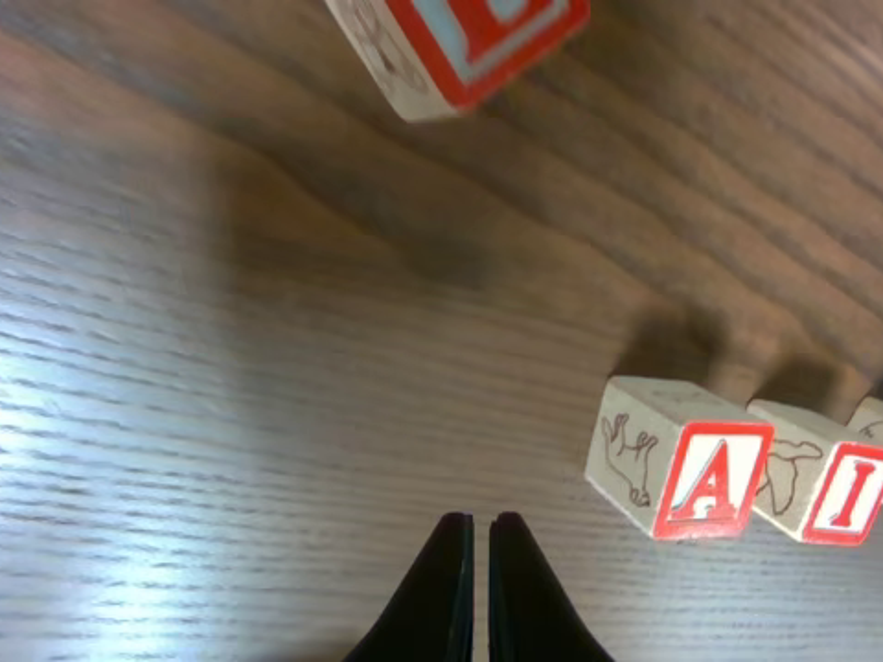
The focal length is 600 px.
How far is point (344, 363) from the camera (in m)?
0.13
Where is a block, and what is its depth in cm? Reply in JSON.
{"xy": [679, 442], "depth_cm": 13.3}
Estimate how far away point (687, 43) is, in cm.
13.9
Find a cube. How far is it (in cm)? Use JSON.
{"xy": [442, 48], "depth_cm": 9.0}
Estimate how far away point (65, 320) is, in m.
0.11
